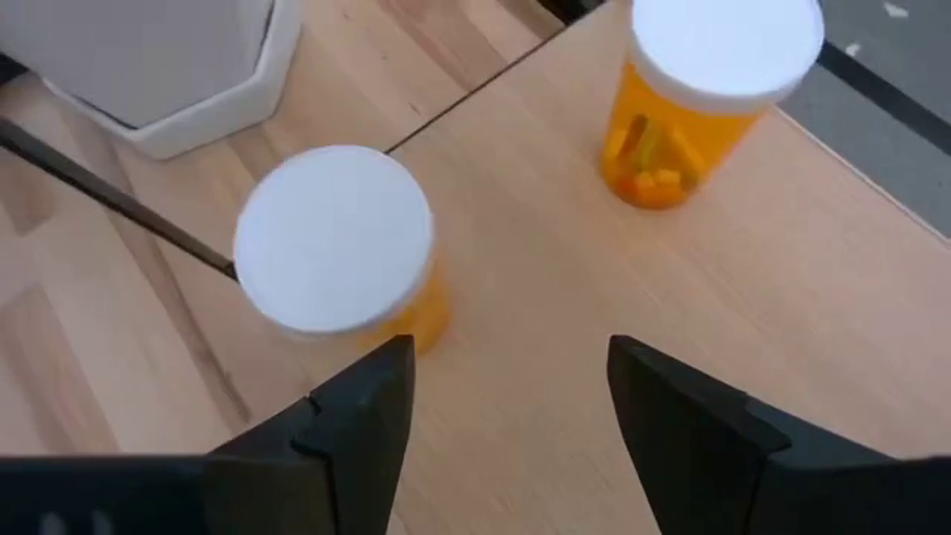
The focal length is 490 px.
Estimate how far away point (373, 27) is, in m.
0.271
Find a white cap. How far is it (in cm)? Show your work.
Pixel: (335, 222)
Opposite edges: (235, 239), (433, 239)
Span in the image = 433 − 235 = 198 px
Actual span ≈ 4.5 cm
Depth = focal length × actual span ÷ span in the image = 490 × 4.5 ÷ 198 = 11.1 cm
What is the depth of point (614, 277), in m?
0.168
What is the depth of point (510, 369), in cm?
16.1
